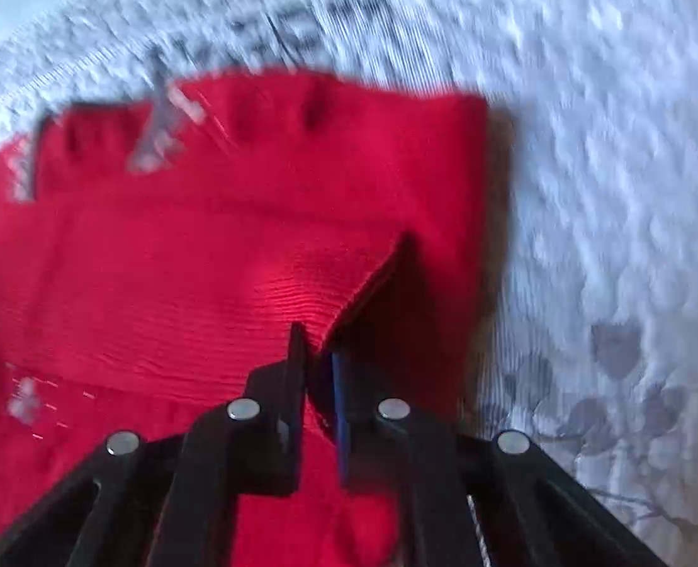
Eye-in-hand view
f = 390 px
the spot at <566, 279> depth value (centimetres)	14
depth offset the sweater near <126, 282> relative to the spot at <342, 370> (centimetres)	7
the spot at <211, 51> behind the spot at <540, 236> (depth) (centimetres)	7
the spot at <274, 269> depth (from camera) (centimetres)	15
